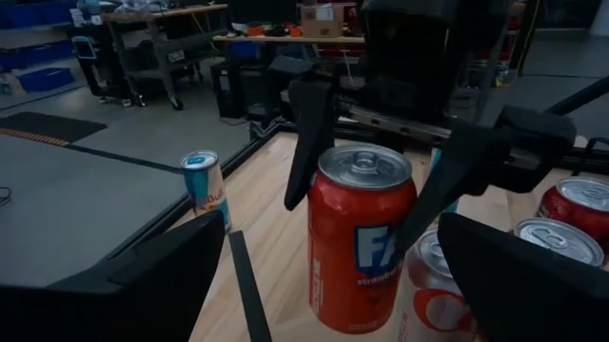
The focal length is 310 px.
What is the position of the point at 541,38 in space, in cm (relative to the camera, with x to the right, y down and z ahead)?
(409.6, -236.2, 530.2)

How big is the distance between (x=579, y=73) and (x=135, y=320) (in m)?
4.877

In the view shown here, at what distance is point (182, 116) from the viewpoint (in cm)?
338.2

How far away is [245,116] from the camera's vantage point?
320.1 centimetres

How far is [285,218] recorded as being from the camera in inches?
20.89

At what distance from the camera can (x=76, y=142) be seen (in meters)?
2.898

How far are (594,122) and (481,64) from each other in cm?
103.1

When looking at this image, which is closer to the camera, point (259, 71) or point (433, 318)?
point (433, 318)

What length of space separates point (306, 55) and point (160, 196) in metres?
2.297

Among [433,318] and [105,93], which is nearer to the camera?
[433,318]

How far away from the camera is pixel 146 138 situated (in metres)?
2.929

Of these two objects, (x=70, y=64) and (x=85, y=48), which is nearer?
(x=85, y=48)

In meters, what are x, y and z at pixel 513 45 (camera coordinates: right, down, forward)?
(2.210, -1.379, 3.256)

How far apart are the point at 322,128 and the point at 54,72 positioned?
5380 mm

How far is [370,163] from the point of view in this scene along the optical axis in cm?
18.3

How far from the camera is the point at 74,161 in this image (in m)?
2.587

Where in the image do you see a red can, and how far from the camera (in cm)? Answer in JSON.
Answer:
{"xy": [361, 241], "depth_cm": 17.0}

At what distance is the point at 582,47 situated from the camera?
15.039 ft
